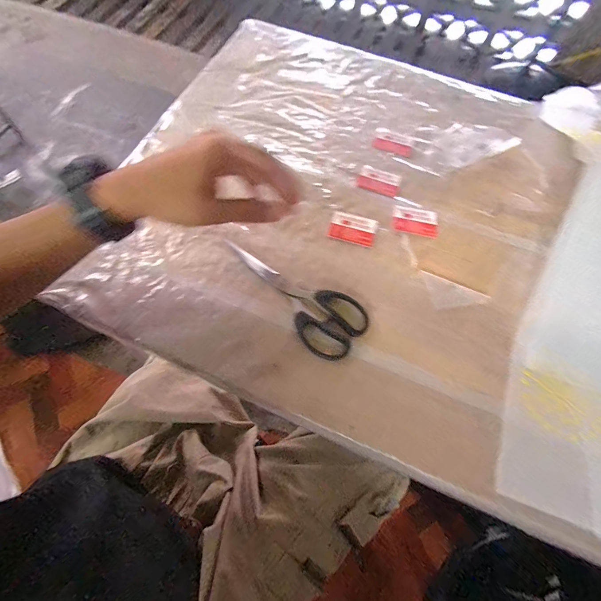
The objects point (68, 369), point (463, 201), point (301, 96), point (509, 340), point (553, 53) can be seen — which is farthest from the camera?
point (553, 53)

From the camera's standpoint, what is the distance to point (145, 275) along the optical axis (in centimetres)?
34.3

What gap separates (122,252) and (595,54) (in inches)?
93.42

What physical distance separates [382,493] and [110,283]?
374 mm

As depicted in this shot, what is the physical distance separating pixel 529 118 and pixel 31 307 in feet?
4.653

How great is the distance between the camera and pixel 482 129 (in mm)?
438

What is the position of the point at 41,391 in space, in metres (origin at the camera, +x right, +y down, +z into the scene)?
(-0.886, 0.312, 1.074)

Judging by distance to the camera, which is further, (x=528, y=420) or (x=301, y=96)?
(x=301, y=96)

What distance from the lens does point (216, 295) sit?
334mm

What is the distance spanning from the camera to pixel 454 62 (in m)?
2.038

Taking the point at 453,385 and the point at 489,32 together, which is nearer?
the point at 453,385

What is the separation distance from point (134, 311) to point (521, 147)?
0.541 meters

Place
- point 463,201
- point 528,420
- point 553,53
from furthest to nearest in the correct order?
1. point 553,53
2. point 463,201
3. point 528,420

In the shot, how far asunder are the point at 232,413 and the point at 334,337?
28.3 centimetres

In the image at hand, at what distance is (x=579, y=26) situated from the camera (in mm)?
1626

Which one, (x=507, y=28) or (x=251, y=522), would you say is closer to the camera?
(x=251, y=522)

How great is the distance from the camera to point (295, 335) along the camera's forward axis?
0.315 m

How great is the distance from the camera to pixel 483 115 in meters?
0.463

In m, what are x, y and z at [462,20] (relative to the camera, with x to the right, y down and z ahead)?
(0.983, -1.694, 1.898)

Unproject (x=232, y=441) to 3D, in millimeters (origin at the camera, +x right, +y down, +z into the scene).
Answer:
(-108, 223, 495)

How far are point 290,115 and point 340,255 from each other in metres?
0.234

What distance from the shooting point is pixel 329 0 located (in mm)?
2042

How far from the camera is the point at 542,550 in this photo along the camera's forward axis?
0.544 meters
